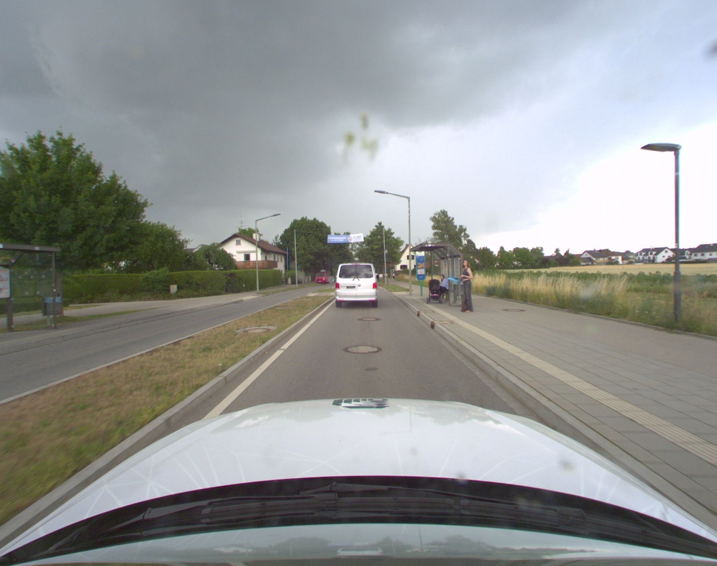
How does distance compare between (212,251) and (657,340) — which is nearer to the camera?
(657,340)

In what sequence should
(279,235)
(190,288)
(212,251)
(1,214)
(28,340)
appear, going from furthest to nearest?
(279,235), (212,251), (190,288), (1,214), (28,340)

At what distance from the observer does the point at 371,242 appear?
45312 mm

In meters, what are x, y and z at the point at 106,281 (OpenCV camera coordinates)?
(-19.34, -0.15, 25.88)

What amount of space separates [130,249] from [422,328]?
12.0 meters

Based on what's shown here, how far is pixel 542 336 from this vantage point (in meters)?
7.18

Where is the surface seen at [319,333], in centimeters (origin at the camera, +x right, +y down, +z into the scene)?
(-100, 125, 865)

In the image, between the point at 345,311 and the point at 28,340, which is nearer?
the point at 28,340

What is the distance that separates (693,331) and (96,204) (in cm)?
1801

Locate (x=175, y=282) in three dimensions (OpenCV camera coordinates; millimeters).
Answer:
(-14556, -46, 26794)

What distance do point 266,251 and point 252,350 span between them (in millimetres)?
53163

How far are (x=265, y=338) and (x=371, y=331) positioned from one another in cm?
280

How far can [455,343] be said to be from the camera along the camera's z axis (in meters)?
6.98

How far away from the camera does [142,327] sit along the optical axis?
11.2 metres

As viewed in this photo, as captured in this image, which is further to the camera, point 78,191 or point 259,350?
point 78,191

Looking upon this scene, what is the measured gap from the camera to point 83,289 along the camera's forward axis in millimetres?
25541

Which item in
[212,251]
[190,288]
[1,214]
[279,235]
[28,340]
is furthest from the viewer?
[279,235]

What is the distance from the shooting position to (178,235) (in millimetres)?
29065

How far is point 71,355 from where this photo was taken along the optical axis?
7214mm

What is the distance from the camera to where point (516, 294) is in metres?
16.6

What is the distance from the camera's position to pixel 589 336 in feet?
23.6

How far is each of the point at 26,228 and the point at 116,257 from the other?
270 centimetres

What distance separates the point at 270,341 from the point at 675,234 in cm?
935
